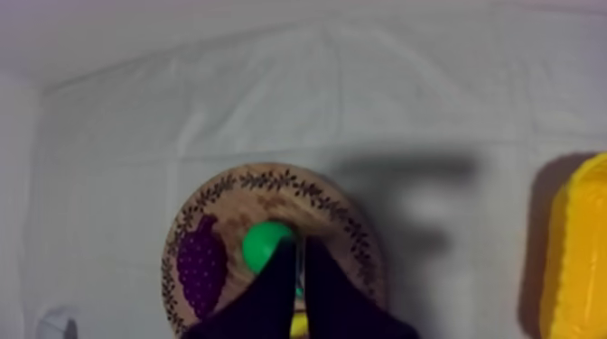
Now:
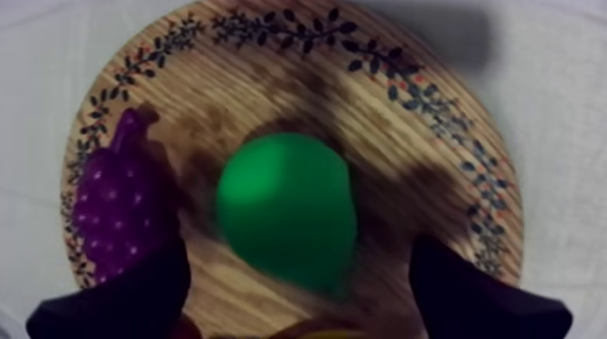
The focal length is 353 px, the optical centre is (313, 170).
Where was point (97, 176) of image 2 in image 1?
[191, 241]
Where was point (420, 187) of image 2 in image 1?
[328, 242]
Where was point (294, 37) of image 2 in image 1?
[273, 183]
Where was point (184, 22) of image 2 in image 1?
[228, 177]
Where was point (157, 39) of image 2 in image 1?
[215, 185]
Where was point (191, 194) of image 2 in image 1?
[233, 255]
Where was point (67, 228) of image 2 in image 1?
[164, 277]
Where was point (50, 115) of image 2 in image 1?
[156, 219]
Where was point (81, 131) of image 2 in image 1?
[177, 226]
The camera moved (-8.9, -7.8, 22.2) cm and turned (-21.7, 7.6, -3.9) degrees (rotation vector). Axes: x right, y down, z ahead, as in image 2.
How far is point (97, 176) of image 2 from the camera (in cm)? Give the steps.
Match in image 1: (191, 241)
Lens distortion: too large to triangulate
Depth by eye ≈ 15.4 cm
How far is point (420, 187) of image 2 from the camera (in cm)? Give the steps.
Match in image 1: (328, 242)
Lens distortion: small
Without the rotation = (328, 242) rotated by (21.7, -7.6, 3.9) degrees = (280, 106)
Disparity in x = 280 − 420 = -140 px
Pixels from centre = 280 − 313 = -33 px
Depth = (focal length × move right − pixels from centre × move ahead) / disparity = (353 × (-8.9) − (-33) × 22.2) / (-140) = (-3141.7 − (-732.6)) / (-140) = -2409.1 / (-140) = 17.2 cm
